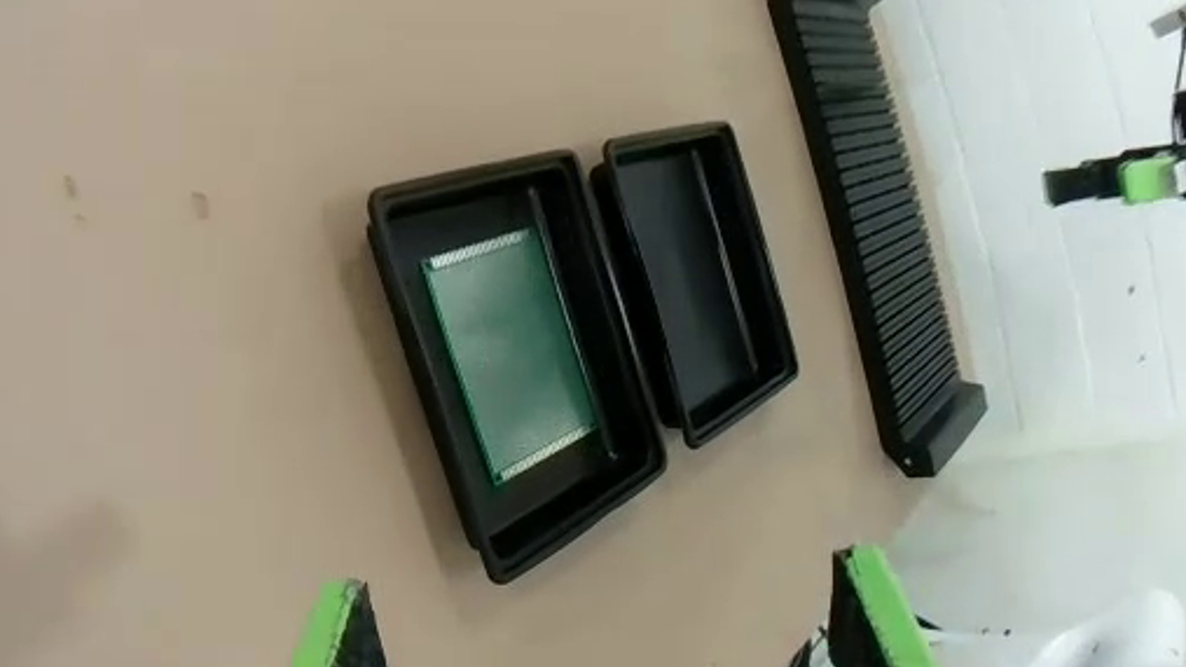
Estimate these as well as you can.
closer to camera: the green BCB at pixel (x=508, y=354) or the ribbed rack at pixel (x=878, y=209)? the green BCB
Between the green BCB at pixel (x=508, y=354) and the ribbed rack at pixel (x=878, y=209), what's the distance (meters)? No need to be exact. 0.45 meters
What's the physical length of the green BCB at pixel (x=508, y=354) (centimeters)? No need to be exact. 12 centimeters
